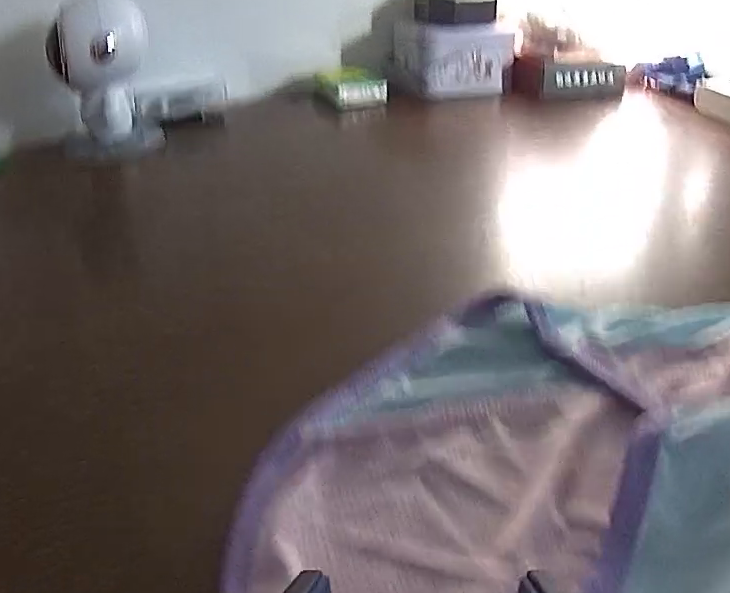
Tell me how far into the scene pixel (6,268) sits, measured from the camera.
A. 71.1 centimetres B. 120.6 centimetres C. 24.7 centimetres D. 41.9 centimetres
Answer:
D
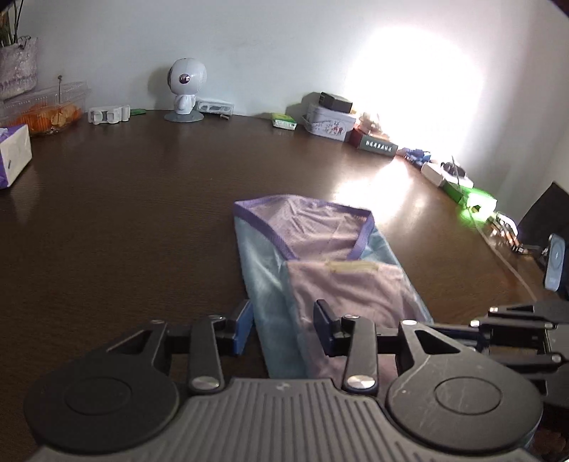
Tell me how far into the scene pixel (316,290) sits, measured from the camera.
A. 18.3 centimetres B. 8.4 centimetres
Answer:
A
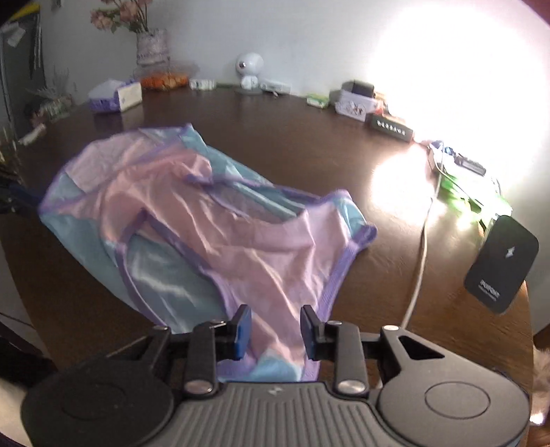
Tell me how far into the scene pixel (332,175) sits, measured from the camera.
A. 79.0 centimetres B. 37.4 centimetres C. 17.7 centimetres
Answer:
B
